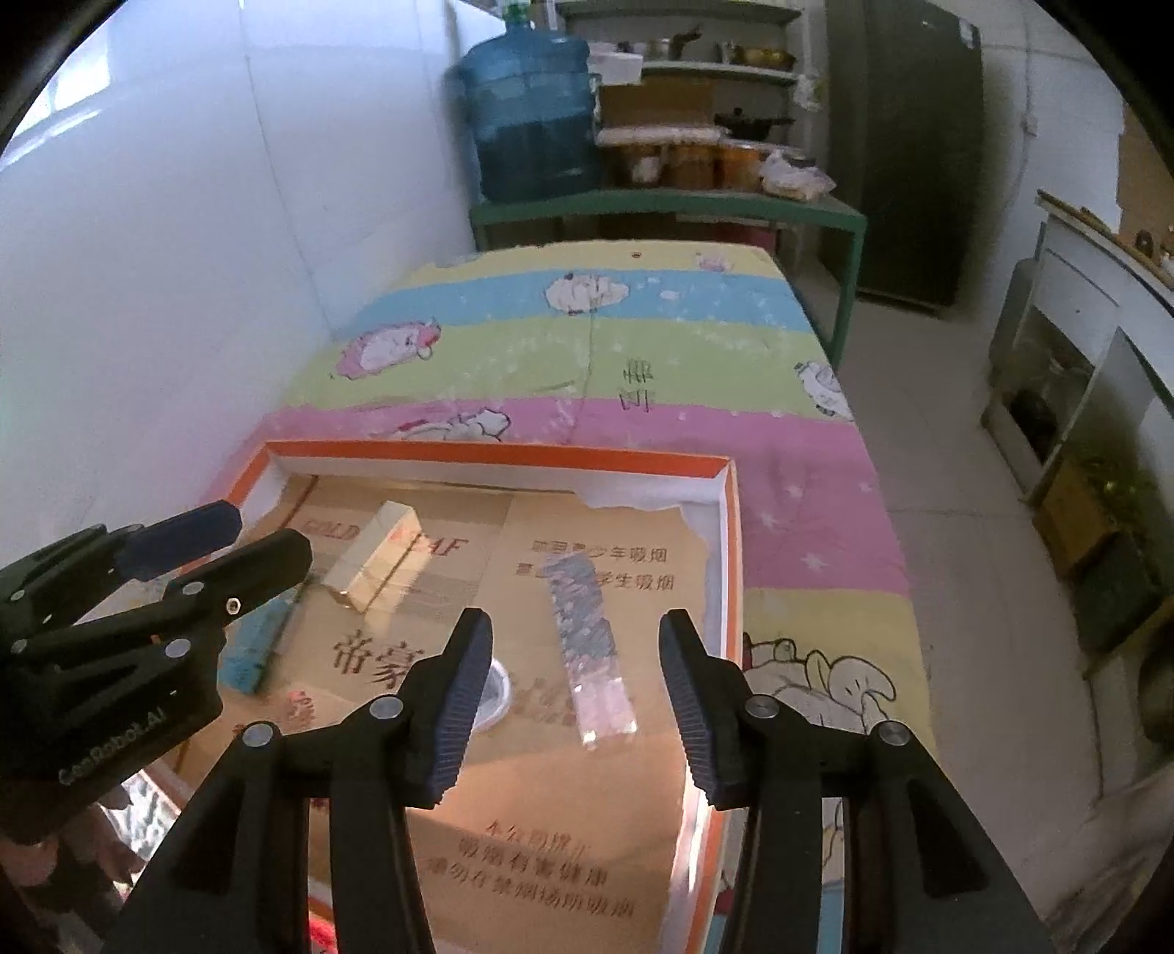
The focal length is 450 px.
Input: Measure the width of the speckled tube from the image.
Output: About 2.0 centimeters.
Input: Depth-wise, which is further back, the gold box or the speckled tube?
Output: The gold box.
